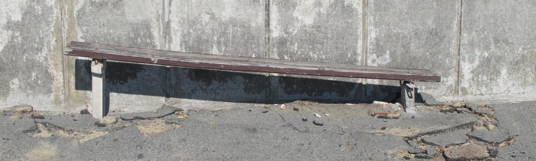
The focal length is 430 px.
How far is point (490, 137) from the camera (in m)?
3.381
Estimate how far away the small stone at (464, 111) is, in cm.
405.1
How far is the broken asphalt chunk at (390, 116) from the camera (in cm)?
388.5
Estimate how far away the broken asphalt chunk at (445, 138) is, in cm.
330.5
